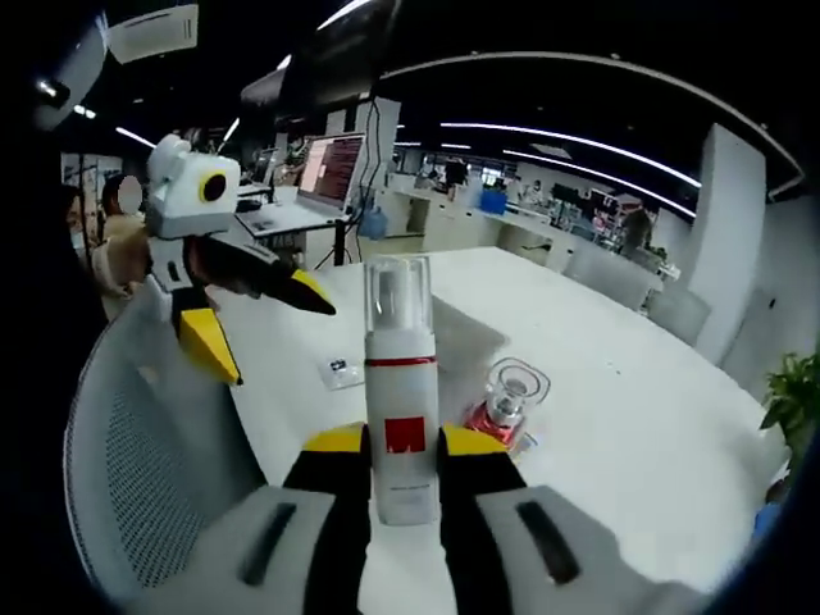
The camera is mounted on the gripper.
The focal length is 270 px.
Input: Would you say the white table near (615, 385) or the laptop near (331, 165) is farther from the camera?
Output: The laptop lies farther out.
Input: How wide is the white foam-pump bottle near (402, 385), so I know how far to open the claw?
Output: Probably around 0.027 m.
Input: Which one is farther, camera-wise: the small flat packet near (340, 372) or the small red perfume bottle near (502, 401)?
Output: I'd go with the small flat packet.
